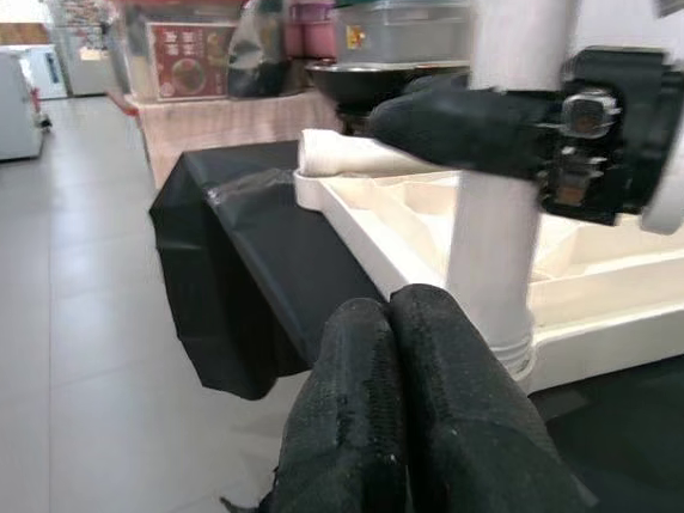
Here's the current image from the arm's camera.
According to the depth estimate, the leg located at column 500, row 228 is 7.6 inches from the camera.
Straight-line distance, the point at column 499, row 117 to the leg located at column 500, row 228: 1.8 inches.
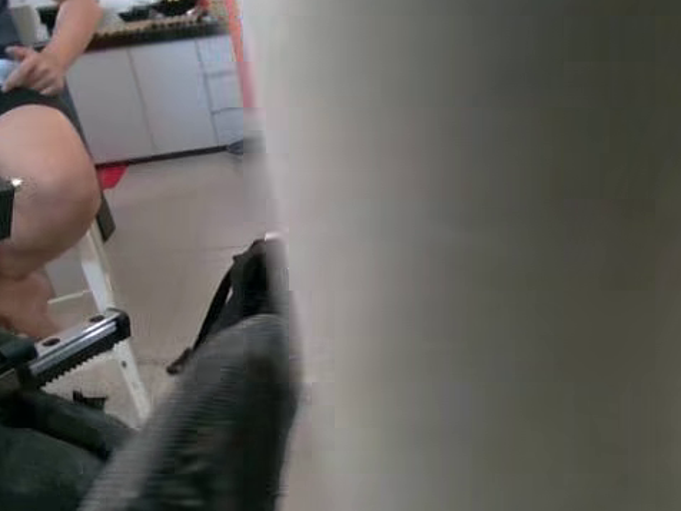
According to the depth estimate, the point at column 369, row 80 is 2.0 inches from the camera.
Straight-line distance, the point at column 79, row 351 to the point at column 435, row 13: 8.6 inches.
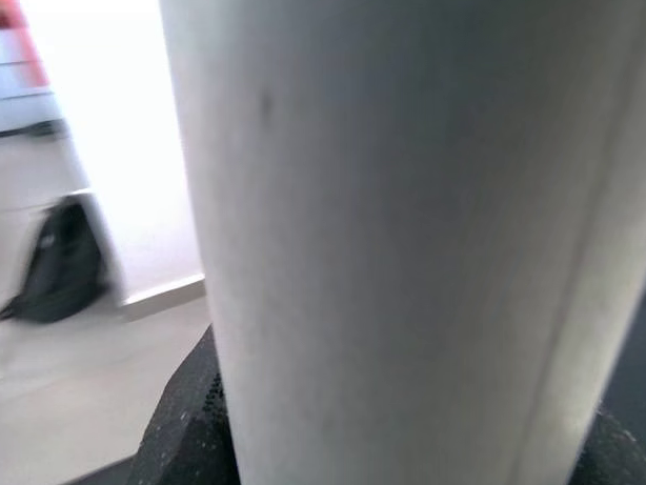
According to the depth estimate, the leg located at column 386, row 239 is 1.9 inches from the camera.
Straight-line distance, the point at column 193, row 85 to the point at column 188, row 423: 1.9 inches.
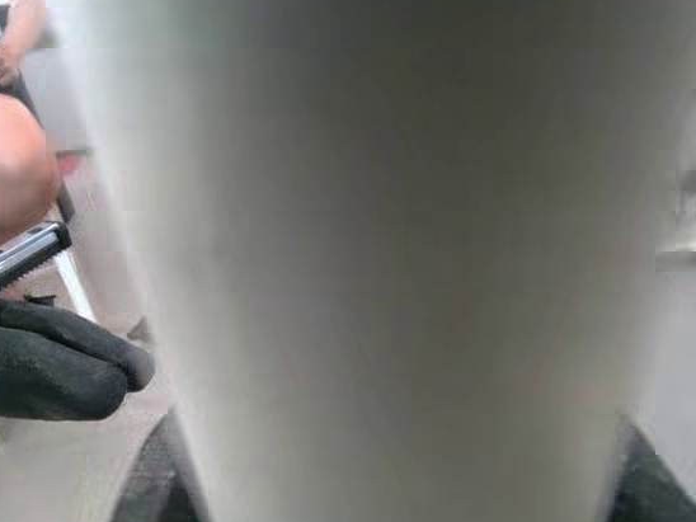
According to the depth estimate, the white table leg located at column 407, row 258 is 2.2 inches from the camera.
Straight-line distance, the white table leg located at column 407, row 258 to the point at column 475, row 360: 0.6 inches.
